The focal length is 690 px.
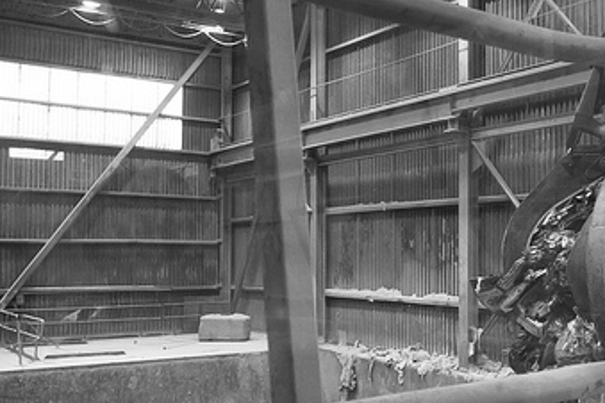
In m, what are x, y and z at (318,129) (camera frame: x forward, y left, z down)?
(10.76, -0.26, -1.11)

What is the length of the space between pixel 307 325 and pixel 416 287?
8.61 metres

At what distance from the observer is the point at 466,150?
8.71 meters

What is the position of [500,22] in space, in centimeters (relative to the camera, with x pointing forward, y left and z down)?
(142, -41, -37)

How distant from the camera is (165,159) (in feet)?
44.5

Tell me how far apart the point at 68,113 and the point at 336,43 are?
12.5 ft

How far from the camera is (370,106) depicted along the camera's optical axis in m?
9.95

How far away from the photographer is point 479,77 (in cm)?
878

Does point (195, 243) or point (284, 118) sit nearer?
point (284, 118)

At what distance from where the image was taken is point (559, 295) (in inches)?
81.8

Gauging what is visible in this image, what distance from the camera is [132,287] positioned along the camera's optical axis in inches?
394

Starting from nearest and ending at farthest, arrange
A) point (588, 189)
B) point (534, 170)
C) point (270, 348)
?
point (270, 348) < point (588, 189) < point (534, 170)

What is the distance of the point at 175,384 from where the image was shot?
8.90 m

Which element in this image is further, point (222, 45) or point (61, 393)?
point (222, 45)

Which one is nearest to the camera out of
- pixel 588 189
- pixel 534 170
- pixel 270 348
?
pixel 270 348

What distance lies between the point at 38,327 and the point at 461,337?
5621 mm

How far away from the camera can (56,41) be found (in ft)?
27.3

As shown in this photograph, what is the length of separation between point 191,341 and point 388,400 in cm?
940

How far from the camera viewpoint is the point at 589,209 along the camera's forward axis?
7.10ft

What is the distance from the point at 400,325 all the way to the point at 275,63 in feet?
29.0

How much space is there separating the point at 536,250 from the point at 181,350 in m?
7.86

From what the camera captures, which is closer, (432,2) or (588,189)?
(432,2)

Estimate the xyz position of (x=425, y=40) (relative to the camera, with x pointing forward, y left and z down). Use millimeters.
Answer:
(9404, -1677, -2187)
